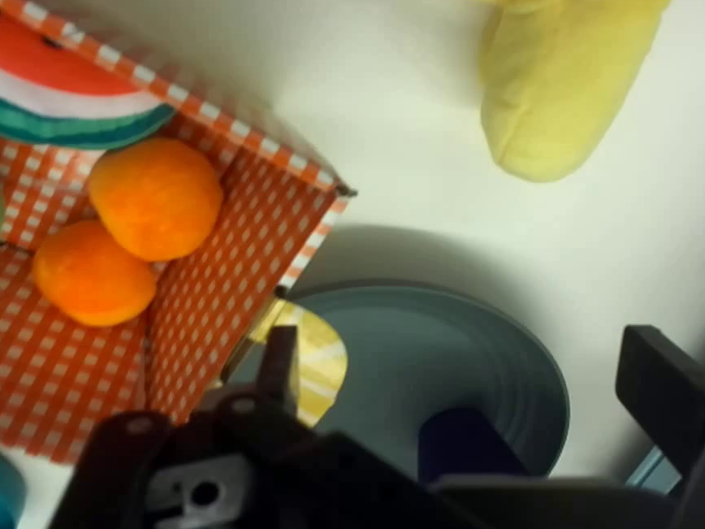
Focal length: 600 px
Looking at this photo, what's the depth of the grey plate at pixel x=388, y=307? 33.7 cm
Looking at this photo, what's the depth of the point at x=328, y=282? 33.8 cm
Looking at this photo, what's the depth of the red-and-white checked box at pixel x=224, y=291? 24.2 cm
